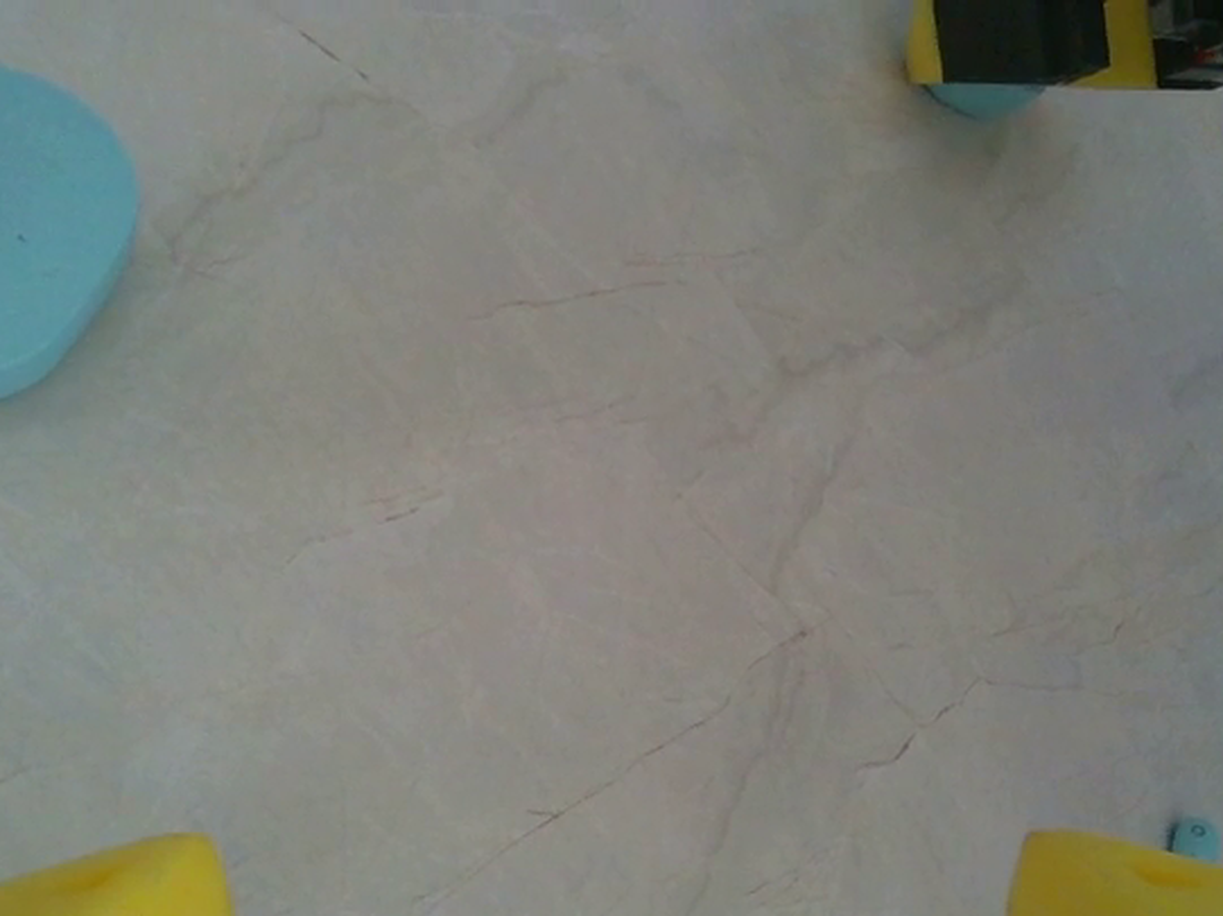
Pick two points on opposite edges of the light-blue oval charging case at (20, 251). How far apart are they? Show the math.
Physical size ≈ 5.5 cm
Edges: (20, 73), (20, 390)
Size in the image = 390 - 73 = 317 px
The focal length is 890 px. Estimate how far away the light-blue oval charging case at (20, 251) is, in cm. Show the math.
Distance from the camera = focal length * physical size / size in the image = 890 * 5.5 / 317 = 15.4 cm
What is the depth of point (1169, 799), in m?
0.358
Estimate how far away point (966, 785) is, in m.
0.293
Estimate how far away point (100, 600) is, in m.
0.169
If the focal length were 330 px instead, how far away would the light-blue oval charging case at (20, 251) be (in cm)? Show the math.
Distance from the camera = focal length * physical size / size in the image = 330 * 5.5 / 317 = 5.7 cm
